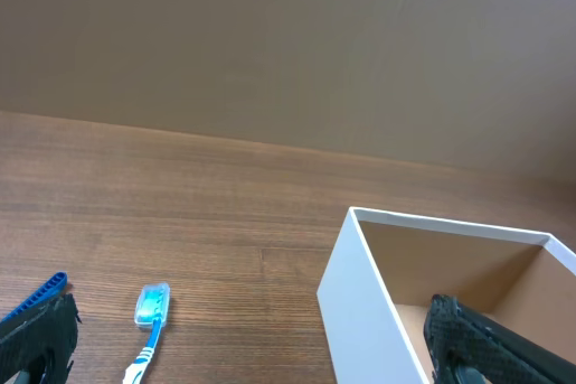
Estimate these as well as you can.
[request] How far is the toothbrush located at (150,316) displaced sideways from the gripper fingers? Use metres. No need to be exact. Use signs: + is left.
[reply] 0.08
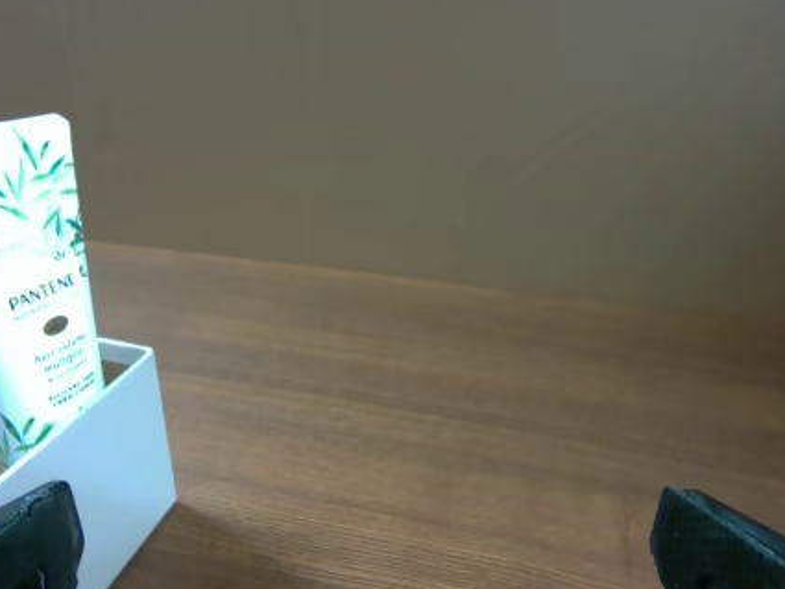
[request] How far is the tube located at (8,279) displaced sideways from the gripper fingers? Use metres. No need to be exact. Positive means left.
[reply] 0.15
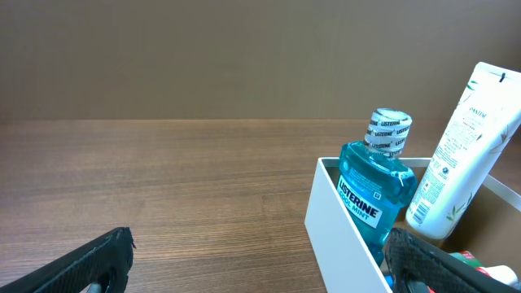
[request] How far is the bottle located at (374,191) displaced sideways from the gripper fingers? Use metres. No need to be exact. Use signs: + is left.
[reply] -0.10
